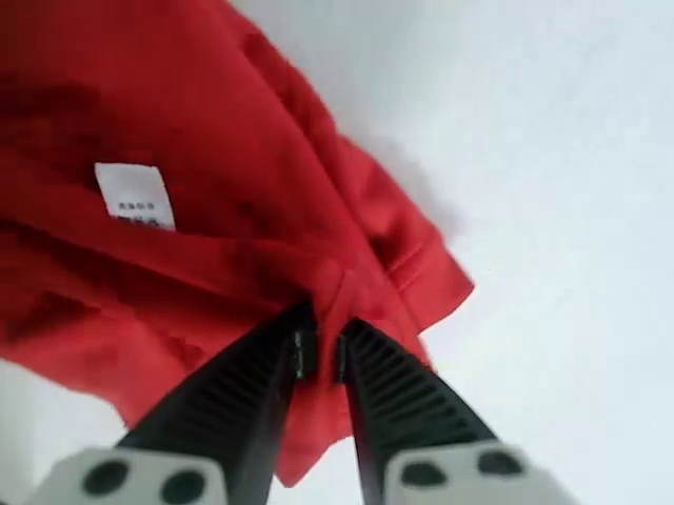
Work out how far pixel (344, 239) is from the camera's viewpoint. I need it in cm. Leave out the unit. 14.2
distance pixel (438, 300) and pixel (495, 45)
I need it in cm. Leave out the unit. 8.1
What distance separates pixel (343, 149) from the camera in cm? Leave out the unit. 14.3
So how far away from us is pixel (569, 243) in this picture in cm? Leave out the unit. 16.7
